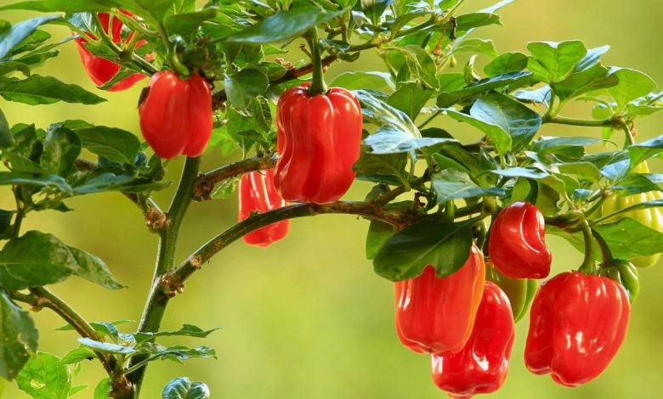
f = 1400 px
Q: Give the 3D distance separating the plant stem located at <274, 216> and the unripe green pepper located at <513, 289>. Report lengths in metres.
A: around 0.127m
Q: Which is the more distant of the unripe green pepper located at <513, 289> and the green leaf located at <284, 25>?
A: the unripe green pepper
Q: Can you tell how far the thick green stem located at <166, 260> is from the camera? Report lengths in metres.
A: around 0.675m
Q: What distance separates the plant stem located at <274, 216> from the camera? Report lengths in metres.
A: around 0.658m
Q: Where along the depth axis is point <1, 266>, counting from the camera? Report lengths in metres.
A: around 0.569m
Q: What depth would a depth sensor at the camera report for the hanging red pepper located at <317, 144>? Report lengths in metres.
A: around 0.606m
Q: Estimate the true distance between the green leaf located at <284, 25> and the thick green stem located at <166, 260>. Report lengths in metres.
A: around 0.175m
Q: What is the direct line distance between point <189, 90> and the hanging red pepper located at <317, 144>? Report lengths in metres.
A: around 0.062m
